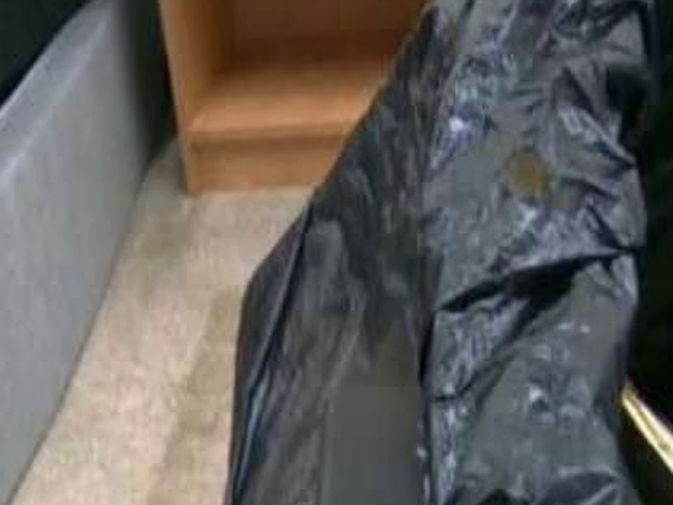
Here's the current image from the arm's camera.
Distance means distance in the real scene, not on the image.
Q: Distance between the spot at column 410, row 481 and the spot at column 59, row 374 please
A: 714 mm
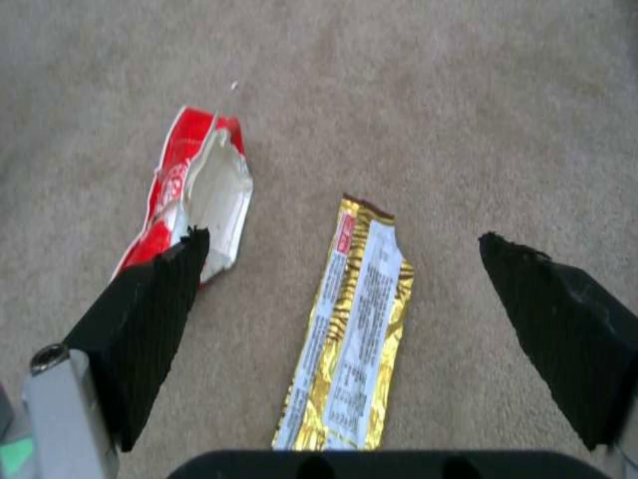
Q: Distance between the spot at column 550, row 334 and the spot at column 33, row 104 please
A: 483 mm
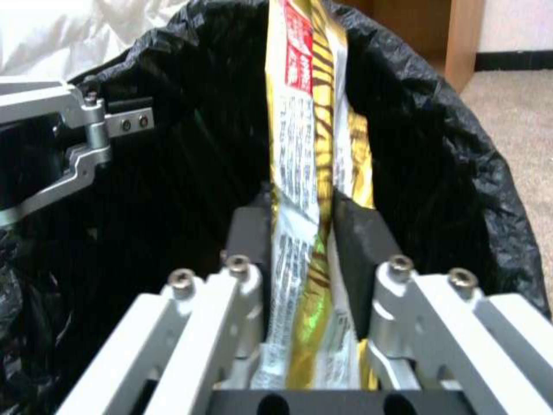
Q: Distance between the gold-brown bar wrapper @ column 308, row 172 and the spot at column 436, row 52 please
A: 1164 mm
